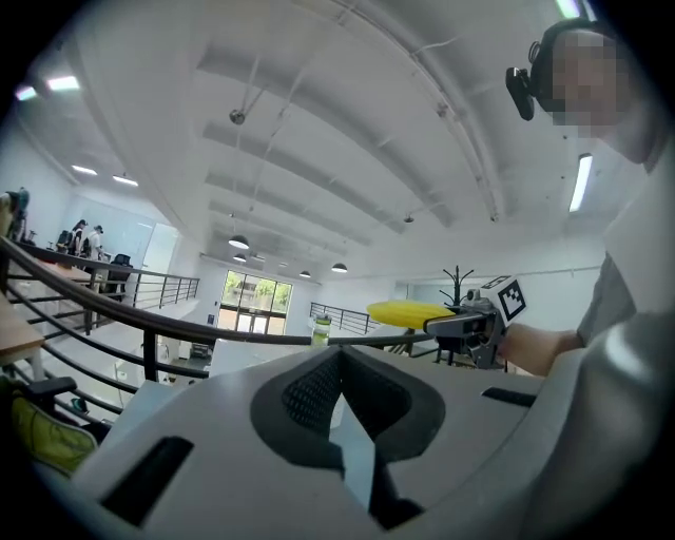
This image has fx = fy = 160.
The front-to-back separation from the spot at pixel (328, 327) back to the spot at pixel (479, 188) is 150 centimeters.
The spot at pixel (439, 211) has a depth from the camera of 333 centimeters.
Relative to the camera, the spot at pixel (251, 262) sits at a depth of 645 centimeters.
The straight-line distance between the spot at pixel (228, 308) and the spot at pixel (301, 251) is 432 centimeters.
